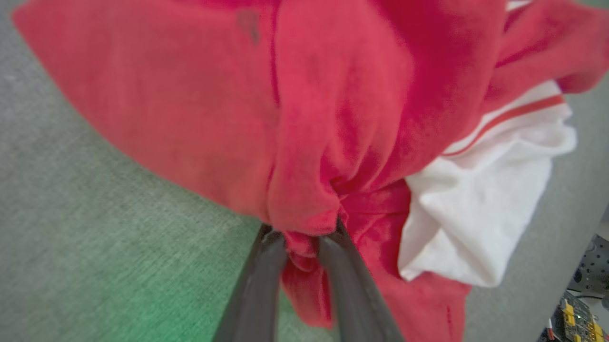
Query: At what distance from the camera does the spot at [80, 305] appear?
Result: Looks like 3.2 inches.
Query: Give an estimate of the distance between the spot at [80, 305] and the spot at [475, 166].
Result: approx 6.4 inches
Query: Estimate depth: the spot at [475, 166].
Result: I'd say 3.8 inches.
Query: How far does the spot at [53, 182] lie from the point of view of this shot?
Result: Roughly 3.4 inches.
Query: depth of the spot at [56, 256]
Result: That's 3.3 inches.
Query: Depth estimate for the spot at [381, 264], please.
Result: Maybe 4.0 inches.
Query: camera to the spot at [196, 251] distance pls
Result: 3.6 inches or so.
